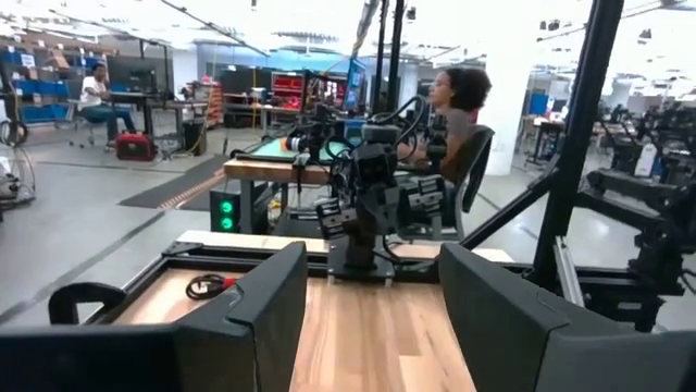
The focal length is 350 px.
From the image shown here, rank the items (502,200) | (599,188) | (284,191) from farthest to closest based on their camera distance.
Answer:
(502,200) → (284,191) → (599,188)

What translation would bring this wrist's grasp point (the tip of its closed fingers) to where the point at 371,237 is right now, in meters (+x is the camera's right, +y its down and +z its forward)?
(0.029, 0.054, 0.551)

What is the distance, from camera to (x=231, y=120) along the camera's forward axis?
17.794 ft

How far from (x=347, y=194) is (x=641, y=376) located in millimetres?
481

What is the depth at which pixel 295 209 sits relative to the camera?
8.899ft

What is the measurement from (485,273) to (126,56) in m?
5.933

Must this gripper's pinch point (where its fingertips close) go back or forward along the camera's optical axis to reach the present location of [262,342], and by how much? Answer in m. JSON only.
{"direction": "back", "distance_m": 0.040}

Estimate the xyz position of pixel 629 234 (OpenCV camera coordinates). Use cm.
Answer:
(273.9, 35.3, 342.1)

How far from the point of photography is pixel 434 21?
4.676 m

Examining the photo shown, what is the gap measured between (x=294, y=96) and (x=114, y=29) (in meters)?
2.600

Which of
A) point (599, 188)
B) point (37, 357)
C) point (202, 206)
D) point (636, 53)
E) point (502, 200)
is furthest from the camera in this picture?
point (636, 53)

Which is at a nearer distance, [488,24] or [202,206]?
[202,206]

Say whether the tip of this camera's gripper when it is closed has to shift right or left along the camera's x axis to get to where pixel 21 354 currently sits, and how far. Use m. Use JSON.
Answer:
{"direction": "left", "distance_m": 0.043}

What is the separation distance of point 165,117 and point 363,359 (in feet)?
19.443

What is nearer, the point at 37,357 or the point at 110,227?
the point at 37,357

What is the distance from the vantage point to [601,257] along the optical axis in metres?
2.856

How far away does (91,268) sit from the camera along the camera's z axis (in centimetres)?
219.5

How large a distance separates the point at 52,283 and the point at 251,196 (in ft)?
4.361

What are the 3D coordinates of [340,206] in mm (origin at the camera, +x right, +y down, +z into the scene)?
(-14, 11, 515)

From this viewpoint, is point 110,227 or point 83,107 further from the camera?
point 83,107

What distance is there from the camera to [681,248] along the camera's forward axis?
2.162 feet

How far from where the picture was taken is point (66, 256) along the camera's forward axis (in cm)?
230.9

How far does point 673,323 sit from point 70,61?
7.032 metres

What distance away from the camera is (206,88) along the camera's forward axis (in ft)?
16.864

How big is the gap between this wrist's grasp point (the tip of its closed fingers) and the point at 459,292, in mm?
25

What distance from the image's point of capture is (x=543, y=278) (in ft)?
2.195

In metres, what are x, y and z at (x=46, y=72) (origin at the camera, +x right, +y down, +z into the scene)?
(-4.160, -1.726, 4.766)
